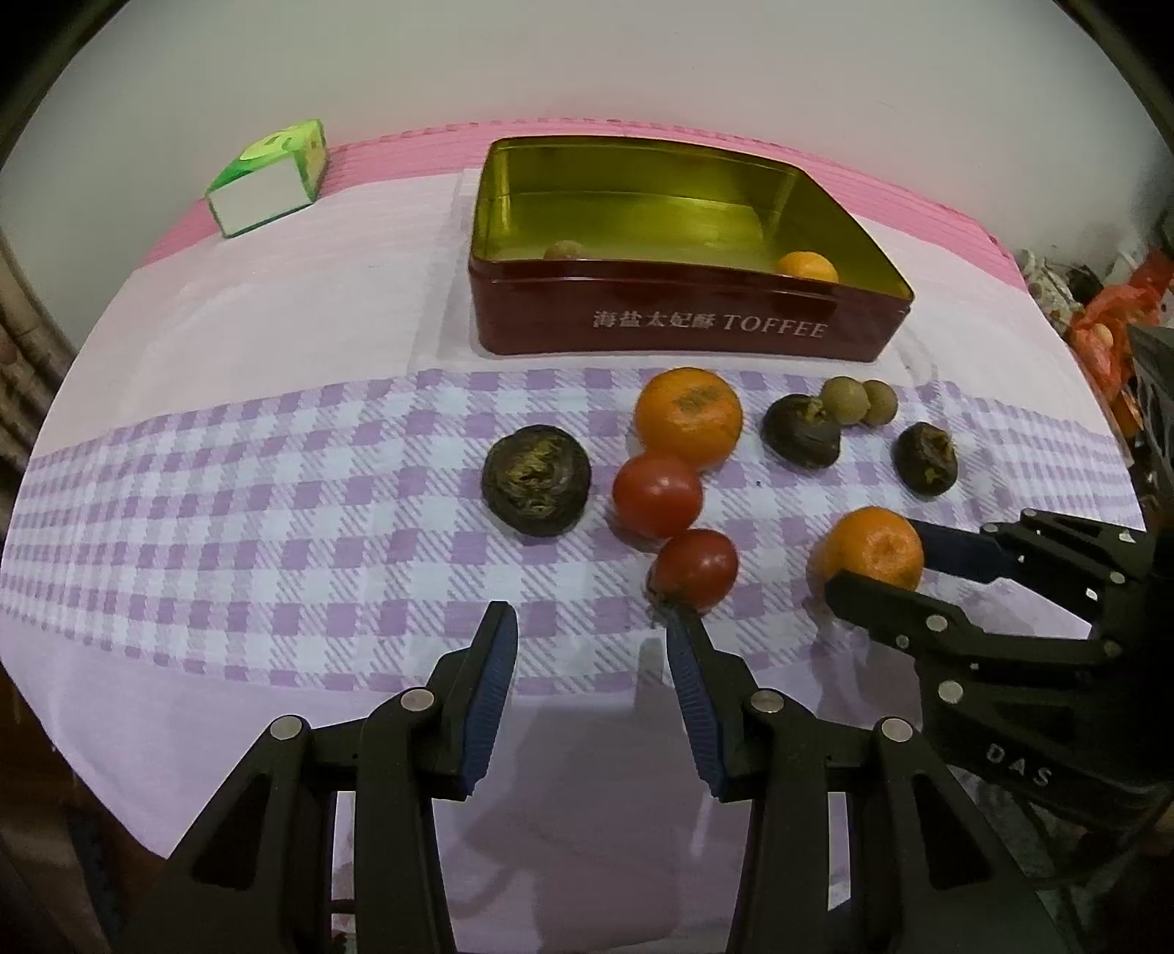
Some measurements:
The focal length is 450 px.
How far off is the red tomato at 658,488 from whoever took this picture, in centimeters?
The camera is 14.5 centimeters from the red tomato at 658,488.
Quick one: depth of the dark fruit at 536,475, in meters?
It's roughly 0.146 meters from the lens.
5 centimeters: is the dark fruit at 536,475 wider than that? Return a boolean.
false
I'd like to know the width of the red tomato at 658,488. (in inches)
Looks like 1.2 inches.
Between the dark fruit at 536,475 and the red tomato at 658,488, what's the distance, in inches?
Best guess: 1.6 inches.
